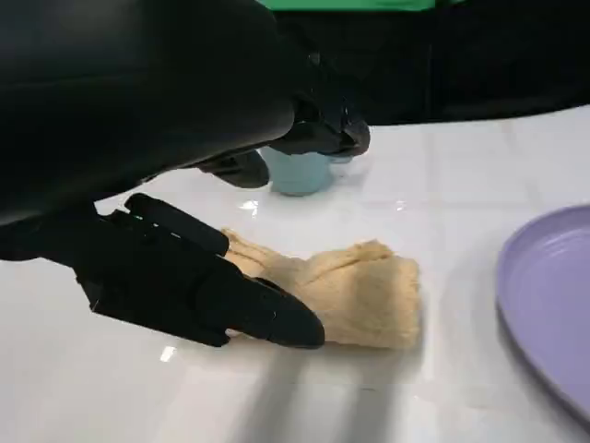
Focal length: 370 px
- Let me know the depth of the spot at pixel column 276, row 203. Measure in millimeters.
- 402mm
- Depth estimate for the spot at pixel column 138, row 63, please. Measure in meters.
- 0.061m
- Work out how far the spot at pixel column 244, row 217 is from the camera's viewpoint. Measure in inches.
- 15.5in
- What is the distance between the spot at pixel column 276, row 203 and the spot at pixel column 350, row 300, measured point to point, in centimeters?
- 20.9cm
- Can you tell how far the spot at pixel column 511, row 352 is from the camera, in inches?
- 8.9in
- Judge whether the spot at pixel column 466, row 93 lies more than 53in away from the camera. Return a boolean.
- false
